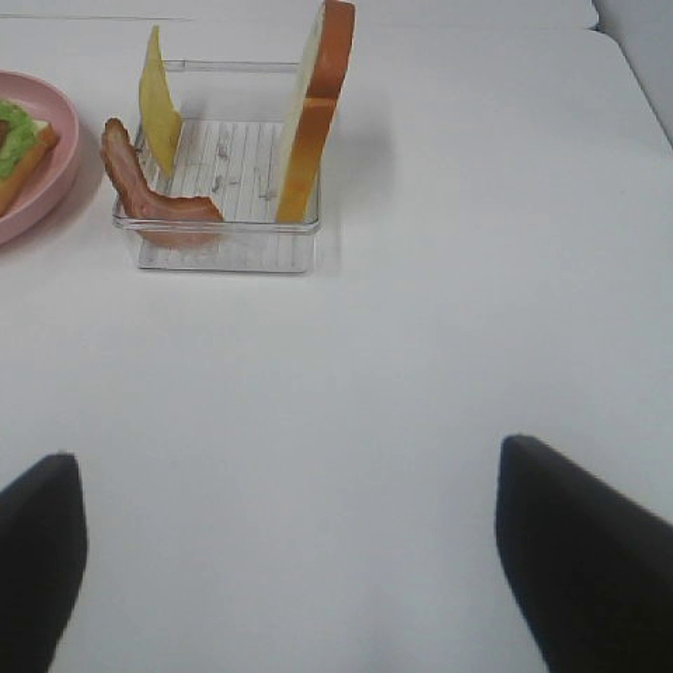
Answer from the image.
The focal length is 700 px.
what correction lines the end effector up with the toy bread slice at (323, 66)? horizontal and vertical
I need it in mm. A rough figure will do. Answer: 32 mm to the right, 59 mm up.
Tool tip moves 200 mm along its heading. Still short of the toy bread slice at (323, 66) afterwards? Answer: Yep.
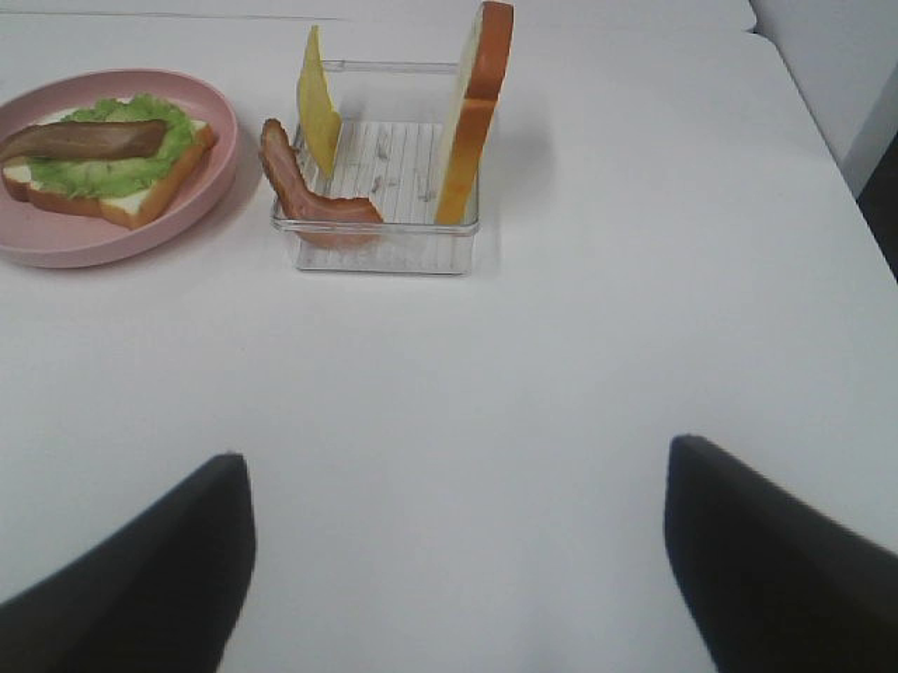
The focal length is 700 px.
what correction lines the end effector up with the toy bread slice at (484, 56)? horizontal and vertical
I need it in mm. A rough figure will do. Answer: 28 mm to the right, 65 mm up.
Tool tip moves 100 mm along its heading. Still short of the toy bread slice at (484, 56) afterwards? Answer: Yep.
